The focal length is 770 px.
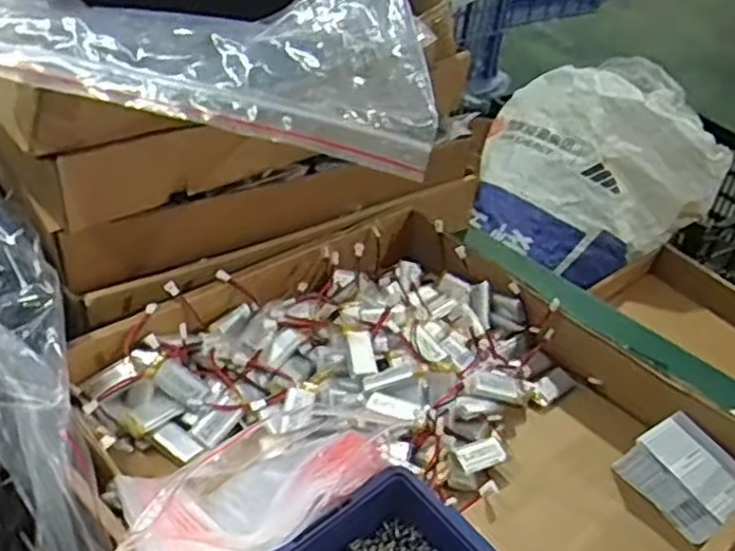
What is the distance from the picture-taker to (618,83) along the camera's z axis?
1.345 metres

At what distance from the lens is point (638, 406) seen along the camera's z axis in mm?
567

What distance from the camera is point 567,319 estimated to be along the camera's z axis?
59.0cm

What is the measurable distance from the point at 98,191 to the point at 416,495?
293mm

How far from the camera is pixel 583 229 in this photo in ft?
4.247

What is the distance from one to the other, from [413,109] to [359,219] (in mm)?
182

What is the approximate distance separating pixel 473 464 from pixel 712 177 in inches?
41.19

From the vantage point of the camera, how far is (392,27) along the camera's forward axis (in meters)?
0.515

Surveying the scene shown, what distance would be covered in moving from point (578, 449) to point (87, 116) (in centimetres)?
39.9

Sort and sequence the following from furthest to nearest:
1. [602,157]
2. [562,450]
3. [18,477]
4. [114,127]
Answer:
[602,157] > [562,450] > [114,127] > [18,477]

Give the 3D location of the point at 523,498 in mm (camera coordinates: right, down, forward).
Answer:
(105, 151, 513)

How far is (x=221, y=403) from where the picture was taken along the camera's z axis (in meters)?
0.527

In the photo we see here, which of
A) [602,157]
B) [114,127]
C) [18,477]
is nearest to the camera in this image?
[18,477]

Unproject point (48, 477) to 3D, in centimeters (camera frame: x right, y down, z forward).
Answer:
(-17.2, 10.9, 41.4)

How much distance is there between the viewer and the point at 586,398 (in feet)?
1.962

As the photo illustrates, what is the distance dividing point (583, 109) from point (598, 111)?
27mm

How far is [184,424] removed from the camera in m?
0.520

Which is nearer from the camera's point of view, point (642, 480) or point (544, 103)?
point (642, 480)

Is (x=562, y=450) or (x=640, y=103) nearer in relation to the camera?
(x=562, y=450)

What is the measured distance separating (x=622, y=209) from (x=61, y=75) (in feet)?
3.376

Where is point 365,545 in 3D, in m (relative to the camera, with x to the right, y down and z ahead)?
(-0.001, 0.151, 0.425)

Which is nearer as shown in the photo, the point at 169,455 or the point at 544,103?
the point at 169,455

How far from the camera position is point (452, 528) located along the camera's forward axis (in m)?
0.417
